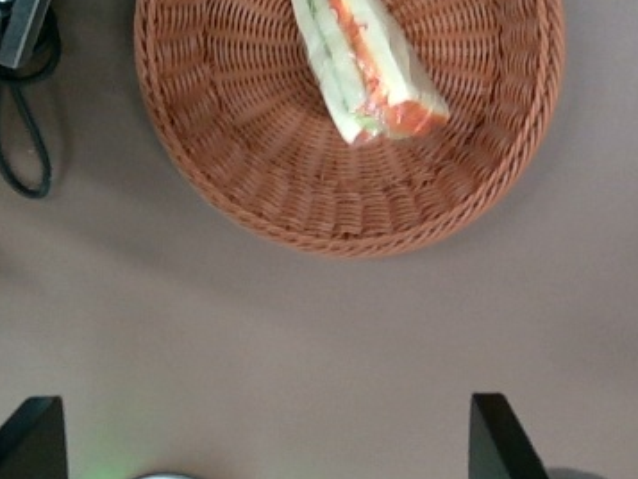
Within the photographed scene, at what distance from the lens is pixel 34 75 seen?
1.804 ft

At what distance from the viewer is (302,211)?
529mm

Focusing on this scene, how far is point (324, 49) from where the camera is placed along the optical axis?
0.42 m

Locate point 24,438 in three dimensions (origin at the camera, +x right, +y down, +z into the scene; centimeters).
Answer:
(-5.3, 3.6, 13.2)

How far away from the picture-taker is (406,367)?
608 mm

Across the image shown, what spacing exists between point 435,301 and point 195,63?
271mm

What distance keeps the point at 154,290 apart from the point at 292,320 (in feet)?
0.41

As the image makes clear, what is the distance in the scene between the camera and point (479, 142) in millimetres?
494

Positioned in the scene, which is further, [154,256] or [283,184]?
[154,256]

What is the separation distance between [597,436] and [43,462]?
0.56 meters

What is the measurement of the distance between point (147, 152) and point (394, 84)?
0.26m

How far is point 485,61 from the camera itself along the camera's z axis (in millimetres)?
484

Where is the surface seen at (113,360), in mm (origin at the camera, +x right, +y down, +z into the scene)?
(-187, 109, 660)

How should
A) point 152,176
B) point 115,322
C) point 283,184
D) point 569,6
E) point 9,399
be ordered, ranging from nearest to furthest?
point 569,6
point 283,184
point 152,176
point 115,322
point 9,399

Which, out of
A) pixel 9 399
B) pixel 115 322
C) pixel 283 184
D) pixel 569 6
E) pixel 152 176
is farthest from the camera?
pixel 9 399

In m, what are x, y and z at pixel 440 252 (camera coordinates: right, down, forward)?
(0.099, 0.010, 0.562)

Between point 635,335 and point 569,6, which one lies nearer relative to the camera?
point 569,6

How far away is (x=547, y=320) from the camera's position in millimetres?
568

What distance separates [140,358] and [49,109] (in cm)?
23.6

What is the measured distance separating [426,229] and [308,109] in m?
0.13

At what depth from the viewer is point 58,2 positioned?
21.17 inches

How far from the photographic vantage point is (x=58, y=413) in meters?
0.15

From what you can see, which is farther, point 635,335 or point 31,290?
point 31,290
